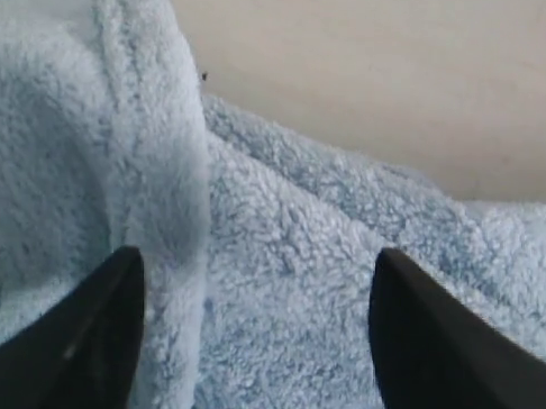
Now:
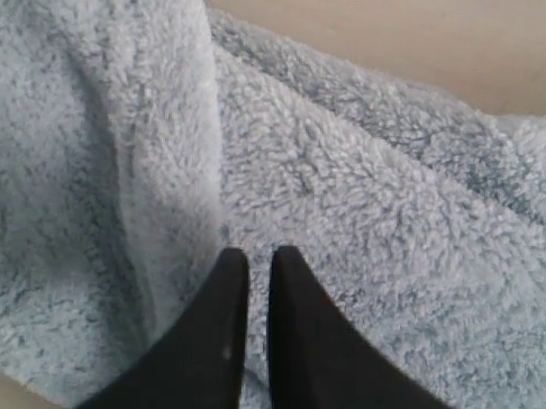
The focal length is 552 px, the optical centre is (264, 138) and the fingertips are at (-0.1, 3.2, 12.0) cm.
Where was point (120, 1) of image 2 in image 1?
[125, 96]
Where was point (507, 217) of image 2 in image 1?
[475, 298]
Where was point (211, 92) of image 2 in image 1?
[203, 179]
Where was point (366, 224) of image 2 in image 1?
[344, 304]
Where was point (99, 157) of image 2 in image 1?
[94, 237]
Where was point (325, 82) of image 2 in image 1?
[308, 166]
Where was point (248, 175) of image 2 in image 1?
[234, 255]
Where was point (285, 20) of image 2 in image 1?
[274, 102]
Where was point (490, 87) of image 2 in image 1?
[462, 169]
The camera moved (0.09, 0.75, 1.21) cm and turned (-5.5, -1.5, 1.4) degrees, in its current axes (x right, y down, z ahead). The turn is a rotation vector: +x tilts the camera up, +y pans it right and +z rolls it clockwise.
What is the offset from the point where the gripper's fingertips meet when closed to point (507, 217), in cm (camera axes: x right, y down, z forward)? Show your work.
In image 1: (475, 298)
Lens distortion: small
Corrected for the turn = (475, 298) rotated by (5.5, 1.5, -1.4) degrees = (490, 238)
Parallax in y = 238 − 217 = 21 px
Pixels from centre = 238 − 138 = 100 px
Depth = (focal length × move down − pixels from centre × move ahead) / parallax = (552 × 0.75 − 100 × 1.21) / 21 = (414 − 121) / 21 = 293 / 21 = 14.0 cm
Right of the camera = (x − centre x) × depth / focal length = (507 − 264) × 14.0 / 552 = 6.2 cm
Down from the camera = (y − centre y) × depth / focal length = (217 − 138) × 14.0 / 552 = 2.0 cm
From the fingertips = (right, down, depth) − fingertips = (6.2, 2.0, 14.0) − (-0.1, 3.2, 12.0) = (6.3, -1.2, 2.0) cm
Between the fingers? no
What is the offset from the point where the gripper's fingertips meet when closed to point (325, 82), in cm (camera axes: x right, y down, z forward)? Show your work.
In image 1: (308, 166)
Lens distortion: small
Corrected for the turn = (308, 166) rotated by (5.5, 1.5, -1.4) degrees = (323, 112)
Parallax in y = 112 − 82 = 30 px
Pixels from centre = 112 − 138 = -26 px
Depth = (focal length × move down − pixels from centre × move ahead) / parallax = (552 × 0.75 − (-26) × 1.21) / 30 = (414 − (-31.46)) / 30 = 445.46 / 30 = 14.8 cm
Right of the camera = (x − centre x) × depth / focal length = (325 − 264) × 14.8 / 552 = 1.6 cm
Down from the camera = (y − centre y) × depth / focal length = (82 − 138) × 14.8 / 552 = -1.5 cm
From the fingertips = (right, down, depth) − fingertips = (1.6, -1.5, 14.8) − (-0.1, 3.2, 12.0) = (1.7, -4.7, 2.8) cm
Between the fingers? no
